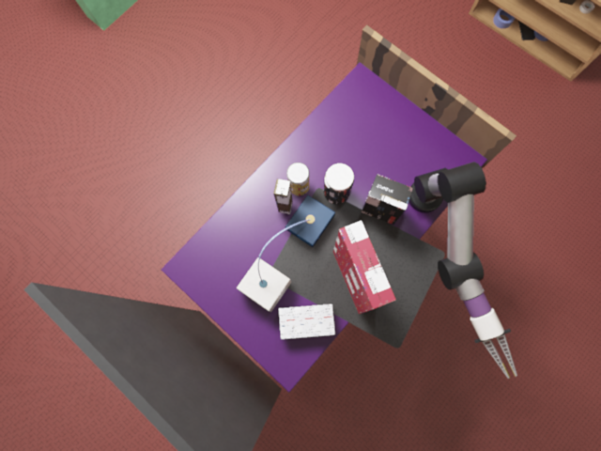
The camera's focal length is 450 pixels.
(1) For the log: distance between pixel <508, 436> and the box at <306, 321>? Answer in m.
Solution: 1.41
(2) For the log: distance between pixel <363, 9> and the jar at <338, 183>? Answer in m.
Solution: 1.76
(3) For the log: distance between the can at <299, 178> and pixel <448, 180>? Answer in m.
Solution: 0.42
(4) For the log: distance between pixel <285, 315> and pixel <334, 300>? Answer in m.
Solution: 0.16
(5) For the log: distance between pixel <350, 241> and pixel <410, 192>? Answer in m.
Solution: 0.28
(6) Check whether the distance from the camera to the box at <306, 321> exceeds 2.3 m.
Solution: no
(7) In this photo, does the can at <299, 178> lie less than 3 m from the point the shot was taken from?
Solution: yes
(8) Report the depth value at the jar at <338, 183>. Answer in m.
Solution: 1.25
